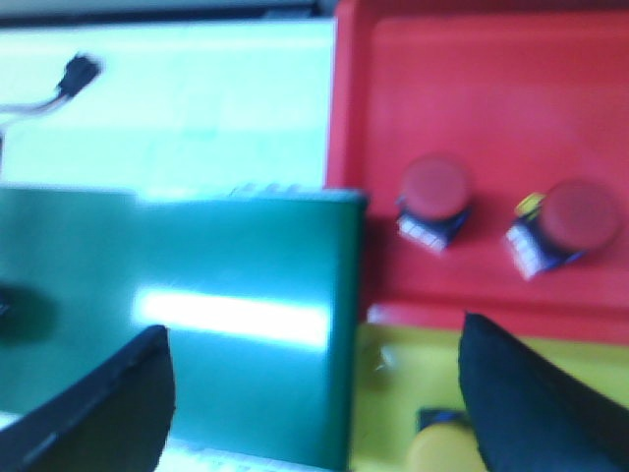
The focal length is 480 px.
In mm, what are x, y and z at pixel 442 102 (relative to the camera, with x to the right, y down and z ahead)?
(95, -89, 353)

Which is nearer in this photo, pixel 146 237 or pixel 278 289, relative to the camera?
pixel 278 289

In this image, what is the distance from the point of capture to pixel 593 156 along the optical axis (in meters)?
0.32

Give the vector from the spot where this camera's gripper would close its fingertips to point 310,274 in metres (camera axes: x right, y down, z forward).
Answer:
(-0.004, -0.004, 0.155)

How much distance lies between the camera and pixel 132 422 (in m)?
0.09

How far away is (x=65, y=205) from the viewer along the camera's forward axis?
1.029 ft

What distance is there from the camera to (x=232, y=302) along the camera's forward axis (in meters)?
0.28

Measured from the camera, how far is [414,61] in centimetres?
36.5

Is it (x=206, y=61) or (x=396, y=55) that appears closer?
(x=396, y=55)

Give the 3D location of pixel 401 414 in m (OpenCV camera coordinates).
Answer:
(0.057, 0.120, 0.309)

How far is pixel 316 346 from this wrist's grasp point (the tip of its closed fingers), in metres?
0.15

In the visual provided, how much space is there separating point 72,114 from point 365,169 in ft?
0.85

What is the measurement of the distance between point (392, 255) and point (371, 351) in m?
0.07

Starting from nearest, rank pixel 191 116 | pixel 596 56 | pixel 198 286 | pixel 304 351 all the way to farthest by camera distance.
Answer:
pixel 304 351, pixel 198 286, pixel 596 56, pixel 191 116

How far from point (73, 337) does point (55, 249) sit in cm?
5.8

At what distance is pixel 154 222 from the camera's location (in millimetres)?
298

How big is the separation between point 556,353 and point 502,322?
45mm

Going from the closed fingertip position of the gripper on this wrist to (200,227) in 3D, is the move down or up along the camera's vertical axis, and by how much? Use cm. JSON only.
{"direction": "up", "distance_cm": 3.0}

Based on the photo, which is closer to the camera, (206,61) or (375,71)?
(375,71)

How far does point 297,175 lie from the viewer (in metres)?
0.36

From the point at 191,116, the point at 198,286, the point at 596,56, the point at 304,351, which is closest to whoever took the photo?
the point at 304,351

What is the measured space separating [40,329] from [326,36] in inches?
11.50

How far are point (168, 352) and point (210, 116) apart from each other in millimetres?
310

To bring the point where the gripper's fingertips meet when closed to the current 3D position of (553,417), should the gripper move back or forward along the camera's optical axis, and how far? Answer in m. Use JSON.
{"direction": "back", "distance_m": 0.042}

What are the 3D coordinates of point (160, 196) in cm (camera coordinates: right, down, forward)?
(-9.3, -1.8, 30.1)

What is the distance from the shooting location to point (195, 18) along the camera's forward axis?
42.4cm

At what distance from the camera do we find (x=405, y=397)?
12.24 inches
